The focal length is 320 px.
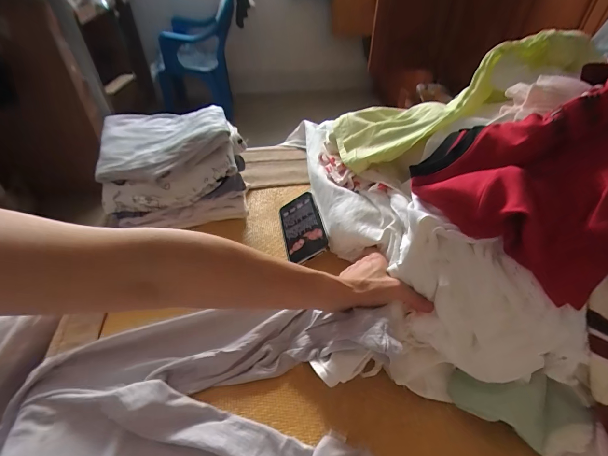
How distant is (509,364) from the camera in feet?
1.11

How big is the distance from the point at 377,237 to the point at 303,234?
5.59 inches

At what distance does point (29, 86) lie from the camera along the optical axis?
975mm

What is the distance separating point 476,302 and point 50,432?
47.0 centimetres

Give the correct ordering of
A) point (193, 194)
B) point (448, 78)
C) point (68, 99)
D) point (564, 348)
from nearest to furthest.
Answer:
1. point (564, 348)
2. point (193, 194)
3. point (68, 99)
4. point (448, 78)

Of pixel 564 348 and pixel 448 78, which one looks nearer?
pixel 564 348

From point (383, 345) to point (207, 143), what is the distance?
1.367ft

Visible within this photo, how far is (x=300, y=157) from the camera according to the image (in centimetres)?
76.1

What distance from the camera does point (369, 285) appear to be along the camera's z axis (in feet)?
1.21

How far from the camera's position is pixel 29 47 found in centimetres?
91.8

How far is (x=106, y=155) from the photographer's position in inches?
21.14

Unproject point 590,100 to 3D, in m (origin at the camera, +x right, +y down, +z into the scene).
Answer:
(0.276, -0.123, 0.309)

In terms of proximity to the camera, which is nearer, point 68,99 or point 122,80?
point 68,99

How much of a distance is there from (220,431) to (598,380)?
1.234ft

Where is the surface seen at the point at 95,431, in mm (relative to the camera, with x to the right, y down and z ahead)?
(-218, 213, 336)

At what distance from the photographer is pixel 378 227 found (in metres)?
0.45

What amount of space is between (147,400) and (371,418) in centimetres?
24.2

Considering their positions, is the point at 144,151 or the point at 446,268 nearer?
the point at 446,268

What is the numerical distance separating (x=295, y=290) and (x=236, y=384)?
15.2 centimetres

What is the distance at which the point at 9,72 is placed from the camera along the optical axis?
3.137 feet

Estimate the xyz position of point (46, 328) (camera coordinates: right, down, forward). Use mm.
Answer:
(-368, 143, 458)

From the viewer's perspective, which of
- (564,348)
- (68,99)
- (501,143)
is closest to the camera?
(564,348)

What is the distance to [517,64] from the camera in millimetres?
485
